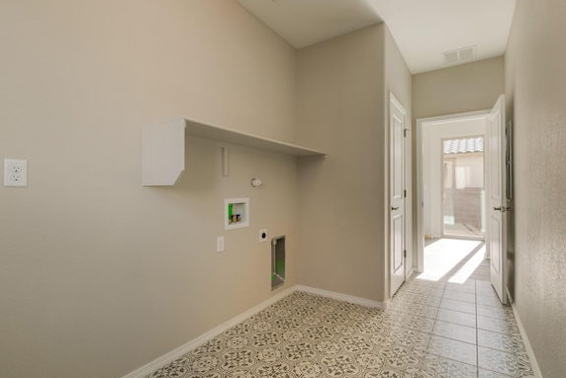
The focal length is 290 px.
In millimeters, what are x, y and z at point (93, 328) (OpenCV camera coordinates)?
(-1029, 758, 1582)

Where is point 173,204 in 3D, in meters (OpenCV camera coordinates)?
(-0.75, 0.11, 1.98)

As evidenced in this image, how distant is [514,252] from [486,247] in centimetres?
229

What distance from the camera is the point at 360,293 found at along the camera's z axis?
9.37ft

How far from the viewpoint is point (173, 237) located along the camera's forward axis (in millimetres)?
1984

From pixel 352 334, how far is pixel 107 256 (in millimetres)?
1836

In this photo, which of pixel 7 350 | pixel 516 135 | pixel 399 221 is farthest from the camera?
pixel 399 221

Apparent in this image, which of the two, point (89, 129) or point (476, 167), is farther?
point (476, 167)

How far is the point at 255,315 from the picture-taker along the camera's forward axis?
8.62 feet

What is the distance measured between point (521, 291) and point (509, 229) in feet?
2.43

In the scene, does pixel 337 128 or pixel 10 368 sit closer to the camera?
pixel 10 368

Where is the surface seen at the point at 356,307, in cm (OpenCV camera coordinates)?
(73, 117, 279)

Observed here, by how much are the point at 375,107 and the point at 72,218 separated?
255 cm

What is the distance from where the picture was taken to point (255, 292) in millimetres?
2695

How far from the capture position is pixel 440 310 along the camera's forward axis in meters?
2.67

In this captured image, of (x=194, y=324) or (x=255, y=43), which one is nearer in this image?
(x=194, y=324)

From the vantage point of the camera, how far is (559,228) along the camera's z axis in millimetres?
1307

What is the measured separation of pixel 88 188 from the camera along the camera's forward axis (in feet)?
5.13

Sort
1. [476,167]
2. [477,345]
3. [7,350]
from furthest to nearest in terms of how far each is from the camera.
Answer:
[476,167] > [477,345] > [7,350]

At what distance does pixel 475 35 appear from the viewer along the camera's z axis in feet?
9.84

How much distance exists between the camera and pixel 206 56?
7.36ft

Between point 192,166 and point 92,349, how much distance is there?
122 centimetres

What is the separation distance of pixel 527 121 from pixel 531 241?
87cm
